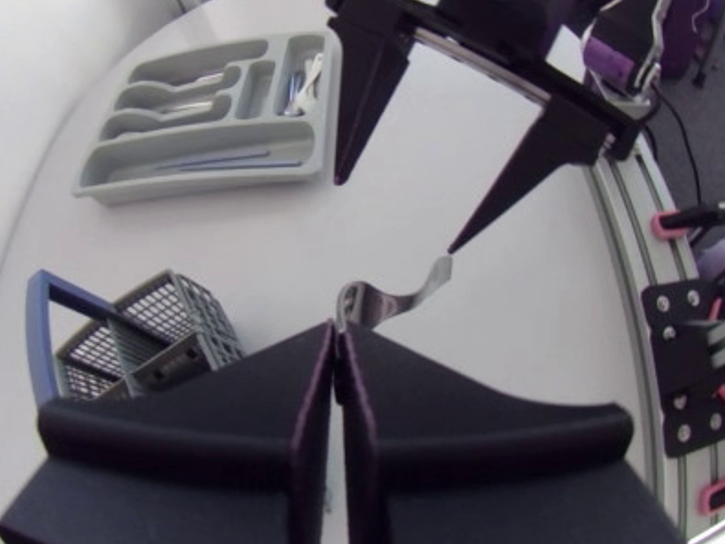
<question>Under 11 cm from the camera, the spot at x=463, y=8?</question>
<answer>no</answer>
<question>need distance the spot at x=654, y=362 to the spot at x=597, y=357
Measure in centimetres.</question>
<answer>about 6.1 cm</answer>
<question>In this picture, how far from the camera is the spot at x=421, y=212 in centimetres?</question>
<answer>about 43.7 cm</answer>
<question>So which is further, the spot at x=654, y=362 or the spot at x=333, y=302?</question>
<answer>the spot at x=333, y=302</answer>
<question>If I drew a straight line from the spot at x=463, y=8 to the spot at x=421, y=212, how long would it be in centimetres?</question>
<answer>about 30.0 cm</answer>
